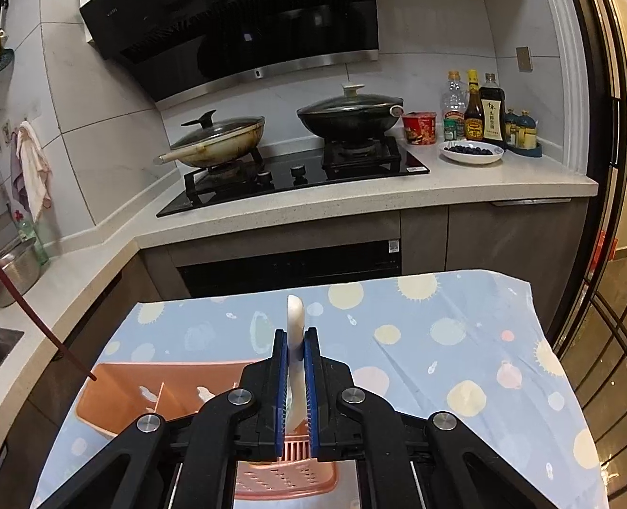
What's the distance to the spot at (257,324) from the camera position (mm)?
Close to 408 mm.
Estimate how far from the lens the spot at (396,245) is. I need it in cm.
69.1 cm.
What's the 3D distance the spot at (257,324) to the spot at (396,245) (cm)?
They're about 41.7 cm apart.
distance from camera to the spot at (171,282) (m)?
The depth is 0.773 m.
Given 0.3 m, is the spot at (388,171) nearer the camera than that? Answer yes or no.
No.
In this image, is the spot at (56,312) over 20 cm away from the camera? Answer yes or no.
Yes.
